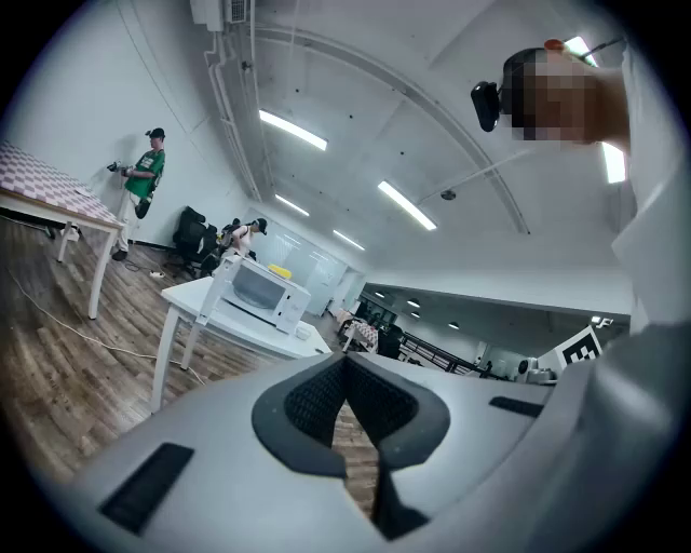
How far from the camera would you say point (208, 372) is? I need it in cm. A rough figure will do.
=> 99 cm.
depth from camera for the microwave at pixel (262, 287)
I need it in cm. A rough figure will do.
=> Maybe 103 cm.
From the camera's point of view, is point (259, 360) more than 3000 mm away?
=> nope
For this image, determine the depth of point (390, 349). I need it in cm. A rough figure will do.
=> Its depth is about 214 cm.
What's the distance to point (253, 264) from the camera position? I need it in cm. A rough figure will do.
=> Looks like 79 cm.
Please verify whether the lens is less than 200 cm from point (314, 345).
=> yep
